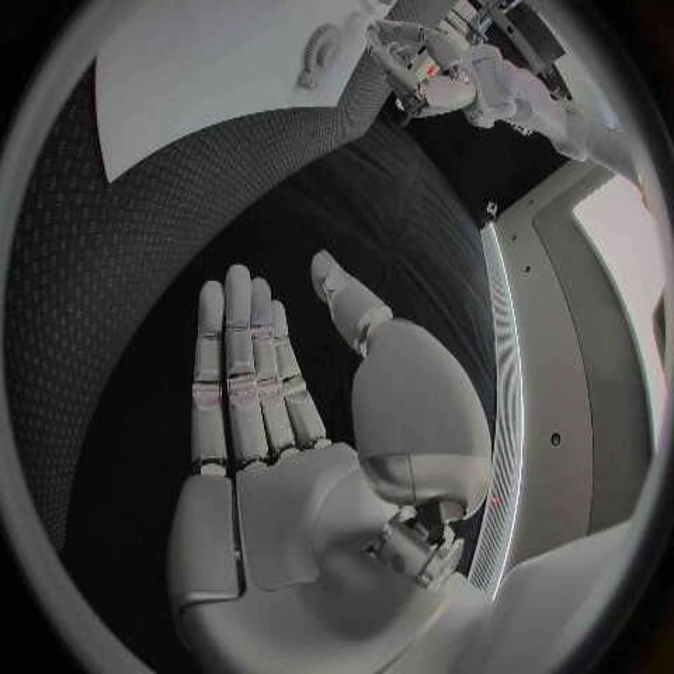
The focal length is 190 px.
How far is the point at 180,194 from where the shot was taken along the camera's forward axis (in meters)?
0.12

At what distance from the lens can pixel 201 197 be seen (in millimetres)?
149

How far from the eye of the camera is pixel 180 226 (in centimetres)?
14.4

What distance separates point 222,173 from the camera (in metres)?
0.16

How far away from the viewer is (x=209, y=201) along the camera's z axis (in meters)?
0.17

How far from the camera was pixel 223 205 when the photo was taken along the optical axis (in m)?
0.19

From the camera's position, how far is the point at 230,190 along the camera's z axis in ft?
0.61

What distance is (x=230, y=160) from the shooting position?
0.506 ft

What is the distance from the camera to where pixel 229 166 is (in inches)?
6.21
